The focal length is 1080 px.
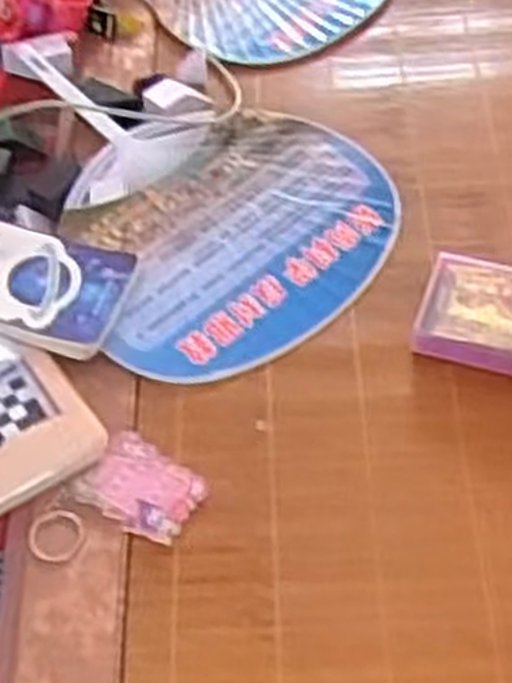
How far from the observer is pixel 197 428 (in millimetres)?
638

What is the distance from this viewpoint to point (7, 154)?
74.2 centimetres

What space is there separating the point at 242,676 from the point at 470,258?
29.7 centimetres

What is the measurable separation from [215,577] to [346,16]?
0.494 metres

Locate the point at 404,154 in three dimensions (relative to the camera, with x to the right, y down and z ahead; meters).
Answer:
(0.105, -0.132, 0.758)

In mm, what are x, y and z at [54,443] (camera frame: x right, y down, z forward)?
(-115, 58, 619)

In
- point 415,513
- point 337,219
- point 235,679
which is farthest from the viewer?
point 337,219

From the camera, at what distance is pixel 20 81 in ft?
2.690

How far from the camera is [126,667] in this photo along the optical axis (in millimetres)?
549

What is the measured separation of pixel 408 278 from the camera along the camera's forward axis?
700 millimetres

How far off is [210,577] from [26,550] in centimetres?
10.1

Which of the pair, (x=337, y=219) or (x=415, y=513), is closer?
(x=415, y=513)

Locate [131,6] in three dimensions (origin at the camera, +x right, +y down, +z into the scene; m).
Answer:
(-0.103, -0.278, 0.891)

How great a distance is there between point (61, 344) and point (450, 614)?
27.6cm

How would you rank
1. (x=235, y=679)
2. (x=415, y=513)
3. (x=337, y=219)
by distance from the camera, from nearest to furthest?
(x=235, y=679) < (x=415, y=513) < (x=337, y=219)

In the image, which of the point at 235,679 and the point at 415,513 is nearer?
the point at 235,679

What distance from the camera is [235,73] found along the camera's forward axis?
0.832 metres

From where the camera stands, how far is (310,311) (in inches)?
27.03

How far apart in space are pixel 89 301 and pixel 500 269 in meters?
0.256

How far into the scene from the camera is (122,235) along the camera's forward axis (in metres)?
0.707

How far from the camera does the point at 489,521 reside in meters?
0.588

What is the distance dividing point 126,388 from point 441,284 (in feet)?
0.665
